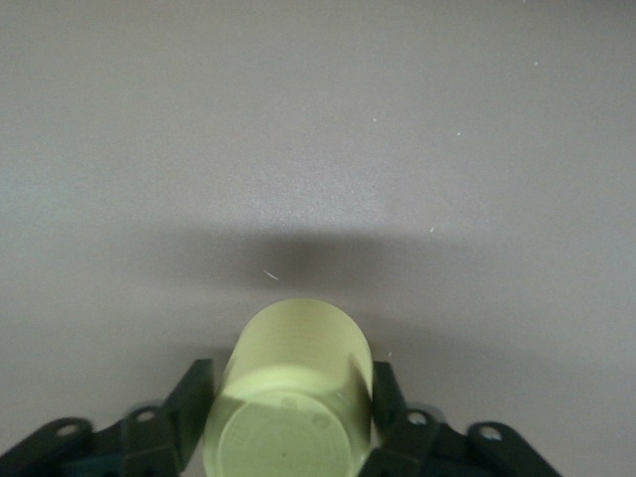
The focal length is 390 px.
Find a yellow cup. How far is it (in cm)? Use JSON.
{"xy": [290, 414], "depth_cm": 11.9}
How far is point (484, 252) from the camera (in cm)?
20.4
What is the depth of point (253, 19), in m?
0.204
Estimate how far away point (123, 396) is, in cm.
20.8
